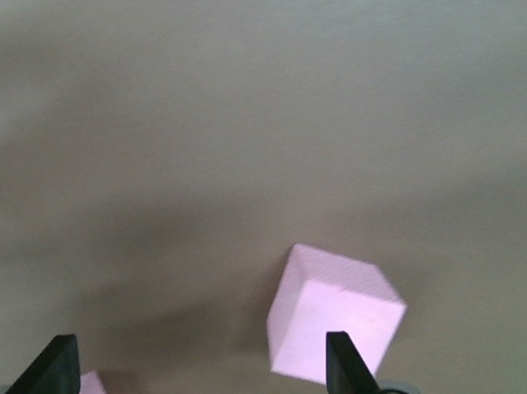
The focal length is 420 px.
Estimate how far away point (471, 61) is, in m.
0.260
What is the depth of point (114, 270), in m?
0.301
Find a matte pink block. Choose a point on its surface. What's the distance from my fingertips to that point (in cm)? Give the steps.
Where the fingertips would meet: at (204, 338), depth ≈ 16.4 cm
Matte pink block: at (329, 292), depth ≈ 24.1 cm
Forward = object depth - fingertip depth = 24.1 - 16.4 = 7.7 cm
Right of the fingertips ≈ 6.7 cm
Down from the fingertips ≈ 0.2 cm
Distance = sqrt(forward^2 + right^2 + down^2) = sqrt(7.7^2 + 6.7^2 + 0.2^2) = 10.2 cm
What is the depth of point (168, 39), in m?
0.265
